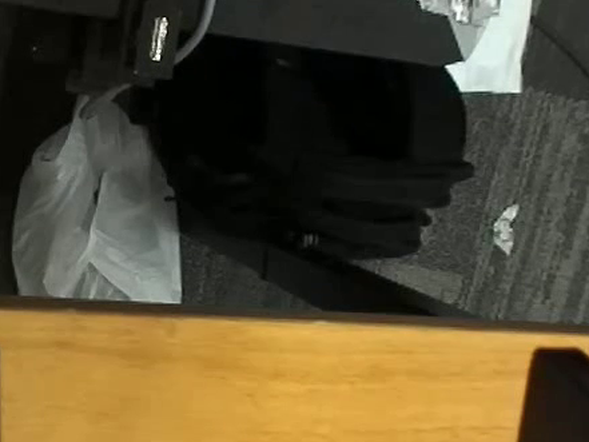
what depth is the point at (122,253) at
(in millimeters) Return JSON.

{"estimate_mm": 1085}

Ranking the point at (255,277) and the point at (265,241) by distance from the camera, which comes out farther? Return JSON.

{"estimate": "point at (255,277)"}

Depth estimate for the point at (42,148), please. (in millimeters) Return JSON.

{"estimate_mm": 1114}

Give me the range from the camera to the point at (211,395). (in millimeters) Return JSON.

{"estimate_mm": 429}

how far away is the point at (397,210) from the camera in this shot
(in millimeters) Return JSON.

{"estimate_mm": 1001}

